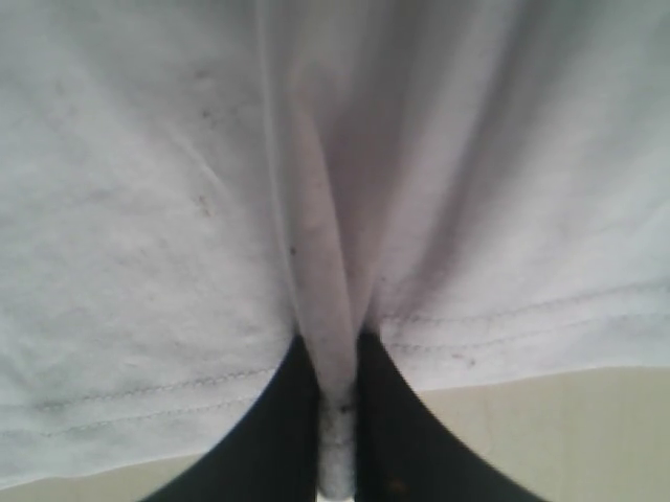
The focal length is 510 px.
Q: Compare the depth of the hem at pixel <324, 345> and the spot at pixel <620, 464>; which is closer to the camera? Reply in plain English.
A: Looking at the hem at pixel <324, 345> and the spot at pixel <620, 464>, what sits nearer the lens is the hem at pixel <324, 345>.
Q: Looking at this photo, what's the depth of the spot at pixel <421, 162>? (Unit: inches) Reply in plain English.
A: In camera coordinates, the spot at pixel <421, 162> has a depth of 4.2 inches.
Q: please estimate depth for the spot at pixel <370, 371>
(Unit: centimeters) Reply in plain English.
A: Relative to the camera, the spot at pixel <370, 371> sits at a depth of 9.7 centimeters.
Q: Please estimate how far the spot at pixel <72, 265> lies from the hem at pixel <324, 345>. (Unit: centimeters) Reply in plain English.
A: The 3D distance between the spot at pixel <72, 265> and the hem at pixel <324, 345> comes to 5.8 centimeters.
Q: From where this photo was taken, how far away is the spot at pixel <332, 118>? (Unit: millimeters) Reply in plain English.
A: The range from the camera to the spot at pixel <332, 118> is 101 millimeters.
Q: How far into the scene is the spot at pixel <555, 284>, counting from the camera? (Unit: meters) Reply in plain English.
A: The depth of the spot at pixel <555, 284> is 0.122 meters.
